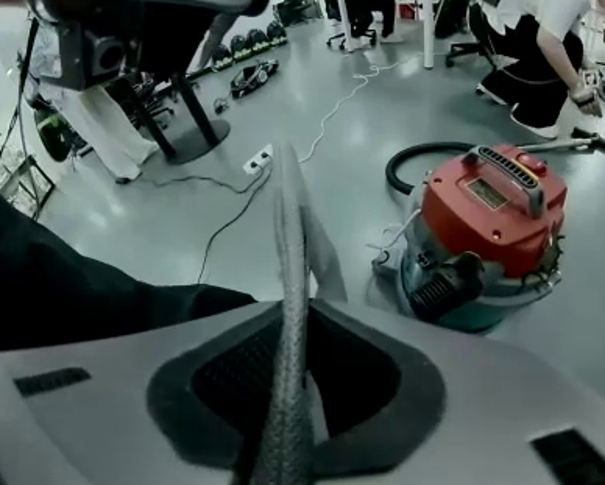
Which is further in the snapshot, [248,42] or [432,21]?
[248,42]

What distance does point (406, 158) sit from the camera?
957 millimetres

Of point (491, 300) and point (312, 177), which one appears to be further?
point (312, 177)

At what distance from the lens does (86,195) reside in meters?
1.703

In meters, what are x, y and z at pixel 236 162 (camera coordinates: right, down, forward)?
(-0.396, -0.460, 1.301)

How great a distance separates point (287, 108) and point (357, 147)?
780 millimetres

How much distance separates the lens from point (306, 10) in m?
4.211

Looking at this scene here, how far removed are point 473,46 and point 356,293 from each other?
6.844 feet

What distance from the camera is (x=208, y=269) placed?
36.98 inches

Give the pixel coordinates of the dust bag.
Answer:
(284, 292)

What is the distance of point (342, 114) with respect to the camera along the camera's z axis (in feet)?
4.296

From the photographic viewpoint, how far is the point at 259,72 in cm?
191.8

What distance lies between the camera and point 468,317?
416 millimetres

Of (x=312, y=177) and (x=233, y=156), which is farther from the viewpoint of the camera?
(x=233, y=156)

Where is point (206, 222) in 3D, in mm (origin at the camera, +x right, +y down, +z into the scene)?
(-462, -86, 1091)

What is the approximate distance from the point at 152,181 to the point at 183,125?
32.42 inches

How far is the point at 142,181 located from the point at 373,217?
5.293ft

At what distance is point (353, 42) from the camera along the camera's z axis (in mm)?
2007

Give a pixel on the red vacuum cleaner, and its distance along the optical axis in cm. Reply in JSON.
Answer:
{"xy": [495, 222], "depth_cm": 27.5}
